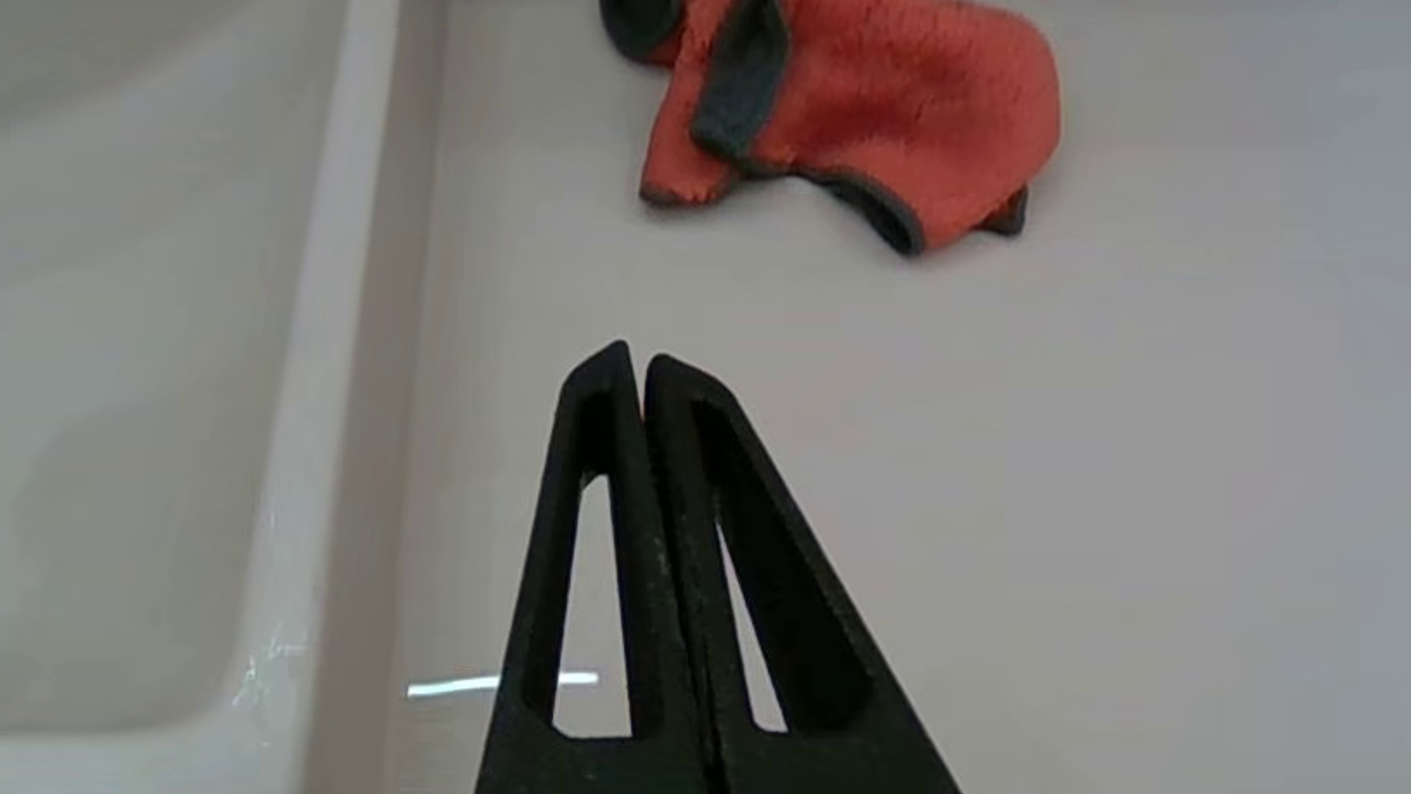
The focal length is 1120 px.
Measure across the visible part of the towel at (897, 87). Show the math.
Actual size: about 14.9 cm
Endpoints: (603, 30), (1061, 120)
Size in pixels = sqrt((1061 - 603)^2 + (120 - 30)^2) = 467 px
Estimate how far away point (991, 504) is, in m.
0.287
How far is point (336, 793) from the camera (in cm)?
21.9
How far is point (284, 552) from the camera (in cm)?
22.4
